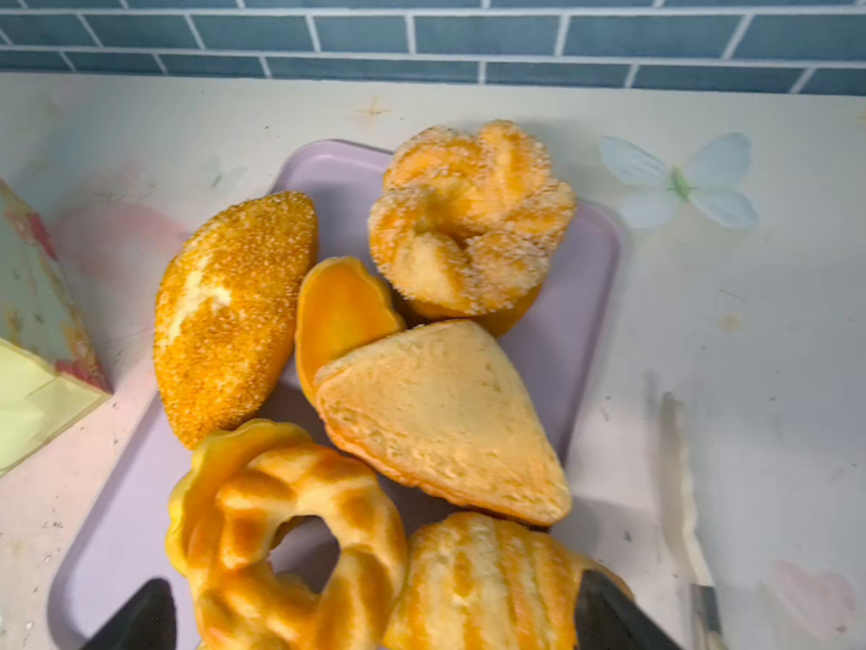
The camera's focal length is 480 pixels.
Compared with the croissant, is the seeded loaf on the right or the left in the picture? -> left
Tell me if the sugared twist is up or down from the croissant in this photo. -> up
From the gripper, is the turnover toward the left or right edge of the image? -> right
Relative to the sugared twist, which way is the seeded loaf in the photo: right or left? -> left
Picture-wise, does getting the croissant to the seeded loaf require moving it down or up? -> up
To land on the sugared twist, should the turnover move up or down on screen? -> up
